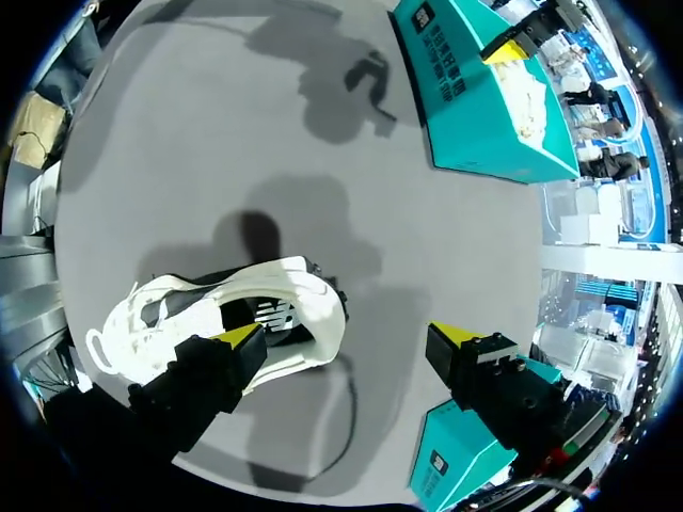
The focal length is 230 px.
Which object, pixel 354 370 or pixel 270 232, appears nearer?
pixel 270 232

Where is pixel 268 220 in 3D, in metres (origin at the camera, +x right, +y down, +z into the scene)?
(-0.082, -0.027, 0.229)

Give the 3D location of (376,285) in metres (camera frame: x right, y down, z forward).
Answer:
(0.036, 0.047, 0.267)

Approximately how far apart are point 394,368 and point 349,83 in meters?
0.397

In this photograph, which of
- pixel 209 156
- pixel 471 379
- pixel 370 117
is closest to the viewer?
pixel 471 379

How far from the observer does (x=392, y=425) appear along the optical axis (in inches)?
11.31

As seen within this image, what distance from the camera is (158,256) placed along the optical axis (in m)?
0.190

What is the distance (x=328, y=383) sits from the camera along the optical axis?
0.830 feet

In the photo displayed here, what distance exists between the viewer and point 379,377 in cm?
27.4

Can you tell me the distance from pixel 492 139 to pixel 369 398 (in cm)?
36.4

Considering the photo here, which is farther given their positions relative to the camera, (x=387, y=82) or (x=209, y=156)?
(x=387, y=82)

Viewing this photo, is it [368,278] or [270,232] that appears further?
[368,278]

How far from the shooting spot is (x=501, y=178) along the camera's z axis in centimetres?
33.5

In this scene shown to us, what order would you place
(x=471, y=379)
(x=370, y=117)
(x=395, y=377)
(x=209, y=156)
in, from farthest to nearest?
1. (x=395, y=377)
2. (x=370, y=117)
3. (x=209, y=156)
4. (x=471, y=379)

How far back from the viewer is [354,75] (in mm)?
251

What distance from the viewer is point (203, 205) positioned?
20.7 cm

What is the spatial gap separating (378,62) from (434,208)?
0.796 feet

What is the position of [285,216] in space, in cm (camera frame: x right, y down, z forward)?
(-6.5, -3.2, 23.4)

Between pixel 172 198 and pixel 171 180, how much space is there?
2.2 centimetres

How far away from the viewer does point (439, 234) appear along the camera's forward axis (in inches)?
11.50

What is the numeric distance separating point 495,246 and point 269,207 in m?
0.358

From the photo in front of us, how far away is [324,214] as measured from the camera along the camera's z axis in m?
0.247

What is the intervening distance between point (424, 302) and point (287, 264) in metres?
0.186
